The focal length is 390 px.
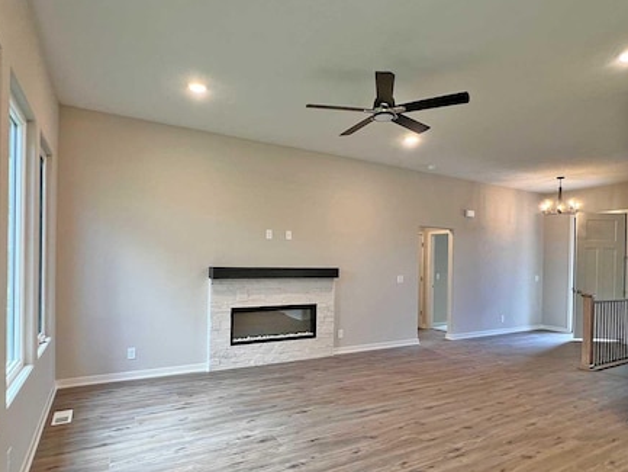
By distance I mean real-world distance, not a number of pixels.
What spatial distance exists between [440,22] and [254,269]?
3379 mm

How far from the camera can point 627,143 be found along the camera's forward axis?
199 inches

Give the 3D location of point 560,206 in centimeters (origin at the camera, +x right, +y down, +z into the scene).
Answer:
(483, -53, 783)

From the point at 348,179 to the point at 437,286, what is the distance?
3949 mm

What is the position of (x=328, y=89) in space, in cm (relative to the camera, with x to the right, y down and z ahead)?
(13, -134, 373)

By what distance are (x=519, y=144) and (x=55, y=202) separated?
5614mm

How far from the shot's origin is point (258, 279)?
16.9ft

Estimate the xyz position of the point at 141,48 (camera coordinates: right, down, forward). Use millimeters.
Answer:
(-1324, -1414, 3069)

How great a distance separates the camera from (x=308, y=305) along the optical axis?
5524 mm

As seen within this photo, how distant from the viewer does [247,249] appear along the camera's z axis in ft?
17.0

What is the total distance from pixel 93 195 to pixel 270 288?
237cm

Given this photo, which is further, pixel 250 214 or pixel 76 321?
pixel 250 214

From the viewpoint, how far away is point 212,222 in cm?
498

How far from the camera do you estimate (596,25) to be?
8.84 ft

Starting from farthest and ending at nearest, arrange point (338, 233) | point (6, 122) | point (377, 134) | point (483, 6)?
point (338, 233) > point (377, 134) > point (483, 6) > point (6, 122)

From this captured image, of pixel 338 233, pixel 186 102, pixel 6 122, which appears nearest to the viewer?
pixel 6 122

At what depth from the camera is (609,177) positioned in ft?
23.2

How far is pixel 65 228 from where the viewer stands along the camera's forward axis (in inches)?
165

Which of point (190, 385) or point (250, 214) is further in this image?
point (250, 214)

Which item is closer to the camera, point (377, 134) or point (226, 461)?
point (226, 461)

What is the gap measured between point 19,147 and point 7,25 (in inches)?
38.0

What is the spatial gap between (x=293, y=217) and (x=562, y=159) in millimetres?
4024

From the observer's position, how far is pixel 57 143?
4113mm
